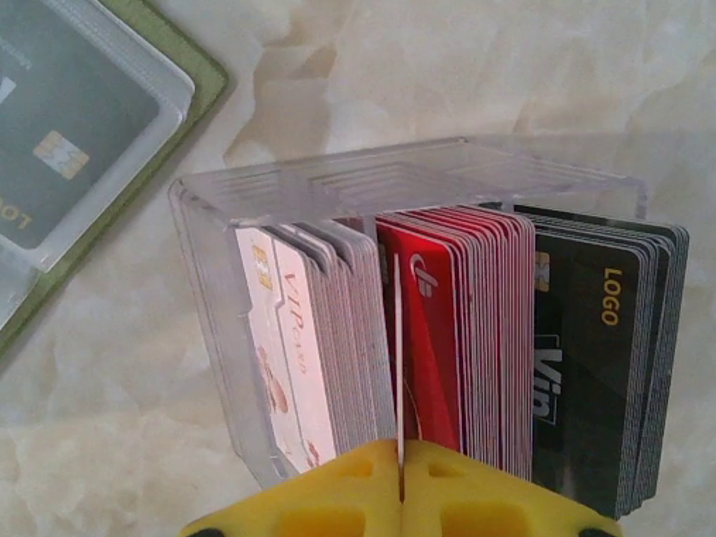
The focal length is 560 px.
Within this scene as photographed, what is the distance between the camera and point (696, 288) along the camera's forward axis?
0.226 metres

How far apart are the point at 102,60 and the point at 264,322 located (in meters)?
0.080

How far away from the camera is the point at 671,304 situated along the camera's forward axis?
128 millimetres

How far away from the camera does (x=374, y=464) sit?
8.2 cm

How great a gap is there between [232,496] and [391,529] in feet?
0.564

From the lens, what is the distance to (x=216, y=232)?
0.152 metres

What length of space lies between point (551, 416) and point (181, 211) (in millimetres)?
122

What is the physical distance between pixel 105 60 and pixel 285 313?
8.0 cm

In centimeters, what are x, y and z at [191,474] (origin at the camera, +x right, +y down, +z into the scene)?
(-6.1, 7.6, 21.0)

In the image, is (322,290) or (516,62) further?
(516,62)

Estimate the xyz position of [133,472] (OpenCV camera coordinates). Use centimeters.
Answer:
(-8.1, 7.3, 20.5)

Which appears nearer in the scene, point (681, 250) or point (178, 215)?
point (681, 250)

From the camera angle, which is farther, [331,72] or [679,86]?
[679,86]

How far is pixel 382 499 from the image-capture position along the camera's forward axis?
0.071m

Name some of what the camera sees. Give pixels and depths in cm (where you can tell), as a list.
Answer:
- red cards [458,342]: 12.7 cm
- black cards [599,356]: 13.7 cm
- clear plastic box [212,272]
- white-pink cards [302,342]: 13.9 cm
- thin card [397,369]: 14.1 cm
- card holder [41,115]: 14.5 cm

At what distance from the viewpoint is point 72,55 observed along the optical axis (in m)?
0.143

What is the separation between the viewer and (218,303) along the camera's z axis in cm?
18.2

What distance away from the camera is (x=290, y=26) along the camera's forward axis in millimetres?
159
